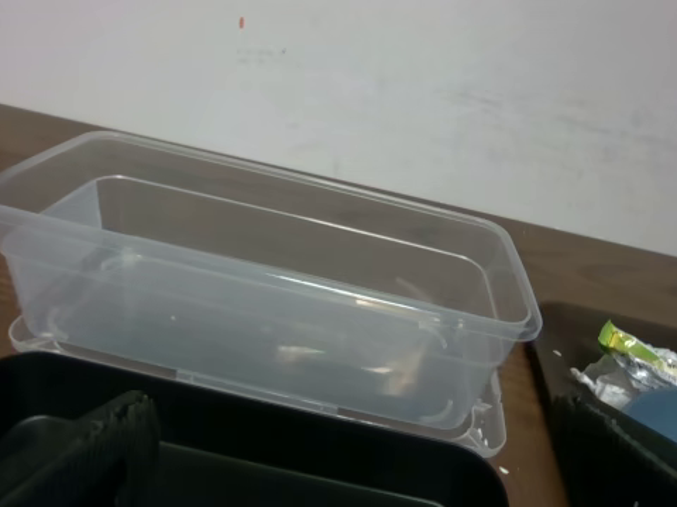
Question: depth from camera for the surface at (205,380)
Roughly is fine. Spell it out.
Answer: Eleven inches.

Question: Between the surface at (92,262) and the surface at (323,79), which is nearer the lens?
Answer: The surface at (92,262).

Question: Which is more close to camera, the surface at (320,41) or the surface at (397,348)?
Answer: The surface at (397,348).

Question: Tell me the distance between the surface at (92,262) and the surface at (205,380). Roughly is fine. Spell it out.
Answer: Four inches.

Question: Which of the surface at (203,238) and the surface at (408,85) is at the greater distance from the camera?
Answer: The surface at (408,85).

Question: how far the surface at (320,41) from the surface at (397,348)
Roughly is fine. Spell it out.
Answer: Sixteen inches.

